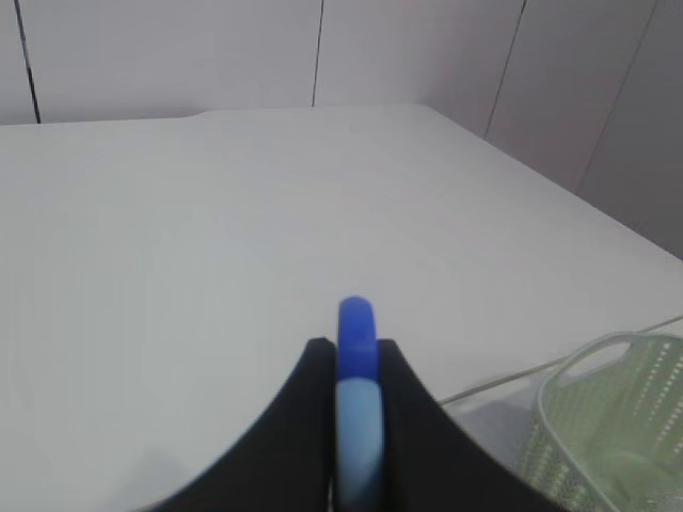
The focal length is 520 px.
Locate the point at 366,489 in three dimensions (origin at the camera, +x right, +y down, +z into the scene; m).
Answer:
(0.004, 0.039, 0.082)

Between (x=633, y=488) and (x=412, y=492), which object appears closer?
(x=412, y=492)

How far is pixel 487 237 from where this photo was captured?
1.905 feet

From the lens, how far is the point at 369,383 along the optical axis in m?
0.09

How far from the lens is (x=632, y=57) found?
1112 mm

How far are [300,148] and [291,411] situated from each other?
654mm

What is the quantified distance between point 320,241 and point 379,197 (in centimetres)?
12.8

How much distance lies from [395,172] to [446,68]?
1.120 ft

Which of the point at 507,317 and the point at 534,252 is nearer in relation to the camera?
the point at 507,317

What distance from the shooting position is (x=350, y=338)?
10.3cm

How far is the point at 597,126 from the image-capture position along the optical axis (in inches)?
46.68

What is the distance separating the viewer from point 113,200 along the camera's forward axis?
0.55 meters

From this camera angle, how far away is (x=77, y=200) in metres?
0.54

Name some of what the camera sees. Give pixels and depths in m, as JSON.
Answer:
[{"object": "blue glue pen", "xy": [358, 364], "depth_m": 0.099}, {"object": "green basket", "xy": [598, 428], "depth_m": 0.341}]

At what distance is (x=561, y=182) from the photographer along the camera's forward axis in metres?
1.25

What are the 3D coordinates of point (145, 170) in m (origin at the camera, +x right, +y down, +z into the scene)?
(-0.229, -0.079, 0.613)

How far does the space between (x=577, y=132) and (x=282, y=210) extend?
86.3 centimetres
